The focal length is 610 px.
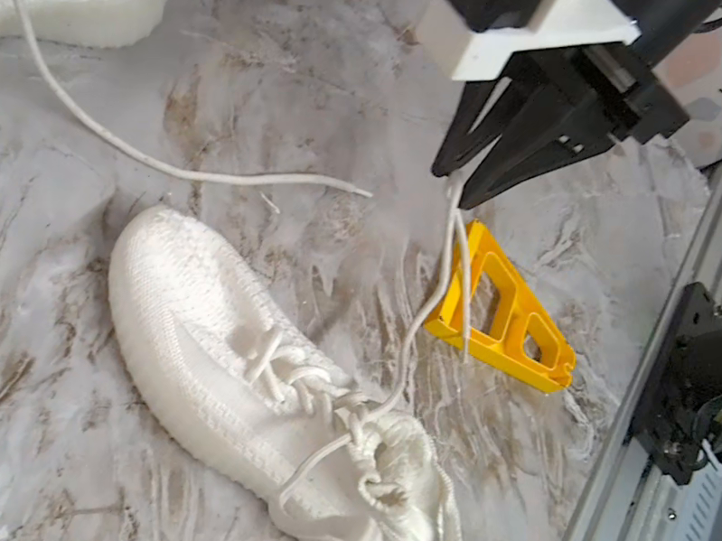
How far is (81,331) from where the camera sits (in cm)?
29.1

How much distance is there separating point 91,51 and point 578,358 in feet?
1.381

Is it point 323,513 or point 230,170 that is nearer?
point 323,513

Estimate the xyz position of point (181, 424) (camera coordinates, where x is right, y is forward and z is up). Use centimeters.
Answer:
(-9.1, 28.9, -7.3)

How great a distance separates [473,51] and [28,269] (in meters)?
0.223

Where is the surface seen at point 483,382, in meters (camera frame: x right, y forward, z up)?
(0.085, 0.459, -0.078)

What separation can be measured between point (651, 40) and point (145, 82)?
0.259m

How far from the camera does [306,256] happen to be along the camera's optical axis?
398 mm

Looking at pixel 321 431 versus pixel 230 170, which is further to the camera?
pixel 230 170

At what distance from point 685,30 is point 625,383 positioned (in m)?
0.319

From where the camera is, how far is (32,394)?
0.265m

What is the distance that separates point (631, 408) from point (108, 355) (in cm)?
44.2

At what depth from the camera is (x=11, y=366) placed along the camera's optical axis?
0.264 meters

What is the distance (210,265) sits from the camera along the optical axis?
0.317 m

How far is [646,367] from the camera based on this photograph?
588mm

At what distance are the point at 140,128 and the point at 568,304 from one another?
371mm

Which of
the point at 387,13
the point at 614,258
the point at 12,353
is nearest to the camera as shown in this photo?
the point at 12,353

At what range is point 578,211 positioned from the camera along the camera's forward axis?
0.604 meters

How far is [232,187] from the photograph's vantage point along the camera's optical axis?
0.382 meters

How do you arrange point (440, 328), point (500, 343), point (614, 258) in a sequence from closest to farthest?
point (440, 328)
point (500, 343)
point (614, 258)

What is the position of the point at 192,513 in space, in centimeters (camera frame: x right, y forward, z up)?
(-8.7, 29.4, -11.9)

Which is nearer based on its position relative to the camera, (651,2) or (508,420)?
(651,2)

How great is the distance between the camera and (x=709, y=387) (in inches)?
22.71
